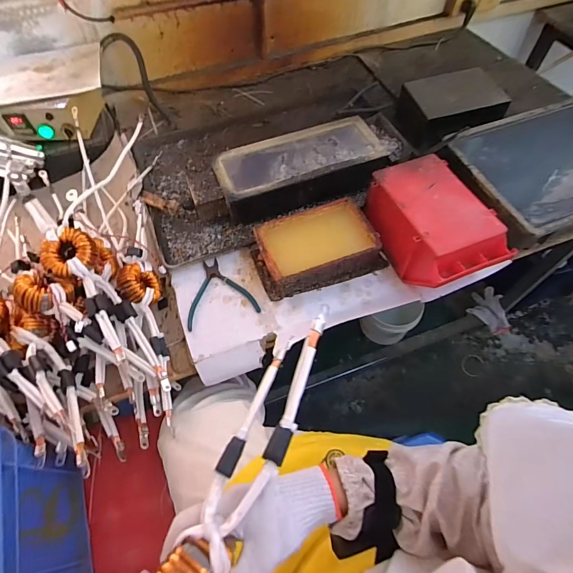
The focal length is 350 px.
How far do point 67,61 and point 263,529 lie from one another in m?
1.024

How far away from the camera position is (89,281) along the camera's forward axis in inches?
21.81

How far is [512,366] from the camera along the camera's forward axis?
1.446 meters

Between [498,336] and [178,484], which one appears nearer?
[178,484]

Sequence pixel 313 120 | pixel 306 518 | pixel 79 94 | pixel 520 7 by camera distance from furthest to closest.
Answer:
pixel 520 7, pixel 313 120, pixel 79 94, pixel 306 518

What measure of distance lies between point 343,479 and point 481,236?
0.434 m

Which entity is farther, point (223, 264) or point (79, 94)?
point (79, 94)

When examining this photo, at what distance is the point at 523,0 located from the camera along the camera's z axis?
49.95 inches

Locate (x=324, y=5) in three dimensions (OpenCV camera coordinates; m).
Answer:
(0.107, -0.790, 0.985)

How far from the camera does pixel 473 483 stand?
319 mm

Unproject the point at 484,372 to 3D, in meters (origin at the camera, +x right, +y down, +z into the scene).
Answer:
(0.823, 0.358, 1.456)

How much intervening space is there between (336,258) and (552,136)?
3.710 feet

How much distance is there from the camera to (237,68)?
1.045 meters

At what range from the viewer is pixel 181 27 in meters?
0.911

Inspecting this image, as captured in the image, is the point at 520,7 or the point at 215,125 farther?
the point at 520,7

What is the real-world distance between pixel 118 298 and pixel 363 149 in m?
0.548

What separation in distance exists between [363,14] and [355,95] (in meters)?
0.326

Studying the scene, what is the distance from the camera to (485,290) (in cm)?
144.2

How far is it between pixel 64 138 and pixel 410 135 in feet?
2.689

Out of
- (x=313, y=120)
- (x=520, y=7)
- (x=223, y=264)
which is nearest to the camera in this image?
(x=223, y=264)

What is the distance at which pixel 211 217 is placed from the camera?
708 mm

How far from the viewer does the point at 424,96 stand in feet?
2.711

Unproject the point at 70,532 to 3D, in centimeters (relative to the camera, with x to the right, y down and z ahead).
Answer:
(-31.4, 35.8, 51.0)
